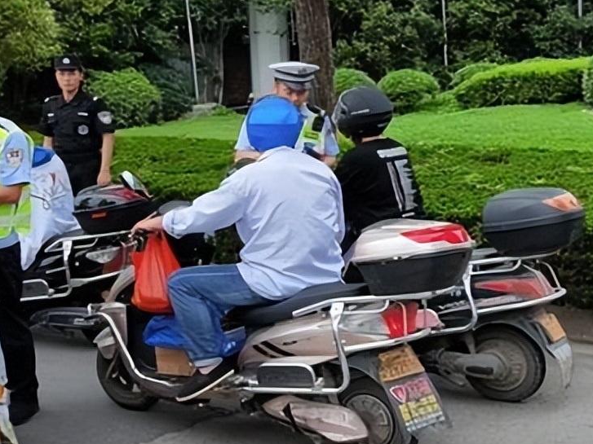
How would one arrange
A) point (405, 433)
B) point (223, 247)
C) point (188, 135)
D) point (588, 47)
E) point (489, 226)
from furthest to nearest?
point (588, 47)
point (188, 135)
point (223, 247)
point (489, 226)
point (405, 433)

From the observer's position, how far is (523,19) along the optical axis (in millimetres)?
26721

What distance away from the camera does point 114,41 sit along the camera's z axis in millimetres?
25940

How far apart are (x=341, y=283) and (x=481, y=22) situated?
22.3 meters

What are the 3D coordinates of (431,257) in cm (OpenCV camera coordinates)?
(56, 15, 460)

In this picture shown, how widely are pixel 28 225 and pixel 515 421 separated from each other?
265 cm

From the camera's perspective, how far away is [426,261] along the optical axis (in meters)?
4.60

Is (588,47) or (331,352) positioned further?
(588,47)

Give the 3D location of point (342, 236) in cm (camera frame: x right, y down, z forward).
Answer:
(23, 7, 544)

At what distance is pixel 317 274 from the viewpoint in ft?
16.1

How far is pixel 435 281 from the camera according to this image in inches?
183

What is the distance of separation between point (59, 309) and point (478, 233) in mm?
2781

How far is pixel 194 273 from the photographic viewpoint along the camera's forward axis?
4.93 meters

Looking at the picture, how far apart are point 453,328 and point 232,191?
4.76ft

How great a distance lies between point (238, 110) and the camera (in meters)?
28.1

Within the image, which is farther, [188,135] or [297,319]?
[188,135]

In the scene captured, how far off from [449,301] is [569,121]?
1077 centimetres

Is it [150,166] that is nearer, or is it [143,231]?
[143,231]

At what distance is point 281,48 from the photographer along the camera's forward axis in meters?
28.7

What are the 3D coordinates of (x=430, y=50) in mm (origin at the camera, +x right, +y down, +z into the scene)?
(3269, -4186, 26963)

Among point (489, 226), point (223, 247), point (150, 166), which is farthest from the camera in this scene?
point (150, 166)

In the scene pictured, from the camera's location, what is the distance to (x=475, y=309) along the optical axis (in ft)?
17.9

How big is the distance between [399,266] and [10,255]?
2023mm
